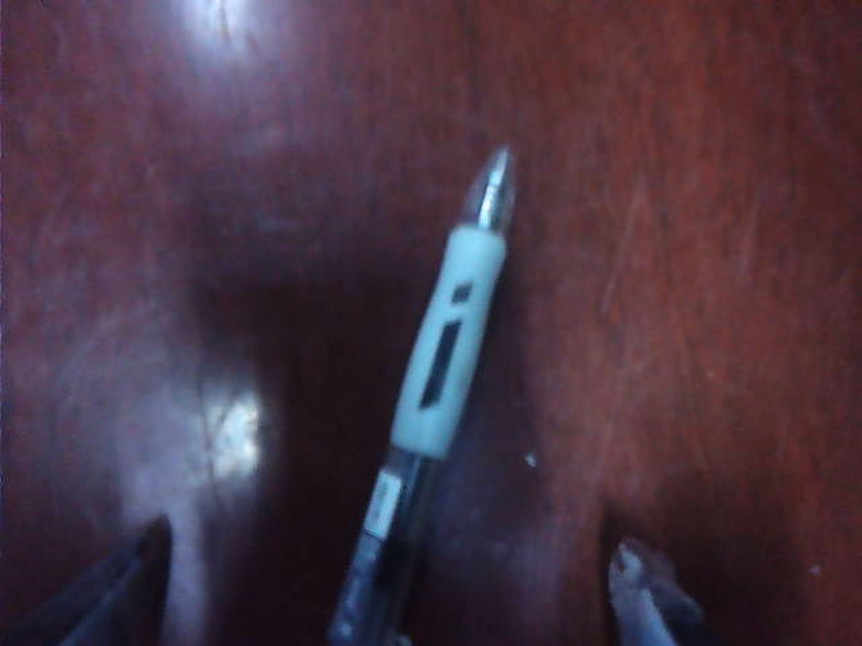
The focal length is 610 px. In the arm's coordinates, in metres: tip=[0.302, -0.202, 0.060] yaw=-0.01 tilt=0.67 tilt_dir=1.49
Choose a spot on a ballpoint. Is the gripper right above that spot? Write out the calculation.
Ballpoint: pixel (445, 357)
Going straight down, the gripper lands at: (383, 564)
Error right in the picture ≈ 0.009 m
Error up in the picture ≈ 0.034 m
Picture right, in the arm's axes = (cos(yaw), sin(yaw)) = (cos(-0.01), sin(-0.01)) = (1.000, -0.010)
Picture up, in the arm's axes = (-sin(yaw), cos(yaw)) = (0.010, 1.000)
Move = error right · picture right + error up · picture up = 0.009 · (1.000, -0.010) + 0.034 · (0.010, 1.000) = (0.009, 0.034) m
Goal = tip + move = (0.302, -0.202) + (0.009, 0.034) = (0.311, -0.168) m
Distance to move = √(0.009² + 0.034²) = 0.035 m
Lined up (within 0.02 m)? 0.035 ≥ 0.02, so no
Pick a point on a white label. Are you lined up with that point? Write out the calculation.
White label: pixel (387, 490)
Going straight down, the gripper lands at: (383, 564)
Error right in the picture ≈ 0.000 m
Error up in the picture ≈ 0.012 m
Picture right, in the arm's axes = (cos(yaw), sin(yaw)) = (cos(-0.01), sin(-0.01)) = (1.000, -0.010)
Picture up, in the arm's axes = (-sin(yaw), cos(yaw)) = (0.010, 1.000)
Move = error right · picture right + error up · picture up = 0.000 · (1.000, -0.010) + 0.012 · (0.010, 1.000) = (0.000, 0.012) m
Goal = tip + move = (0.302, -0.202) + (0.000, 0.012) = (0.302, -0.190) m
Distance to move = √(0.000² + 0.012²) = 0.012 m
Lined up (within 0.02 m)? 0.012 < 0.02, so yes
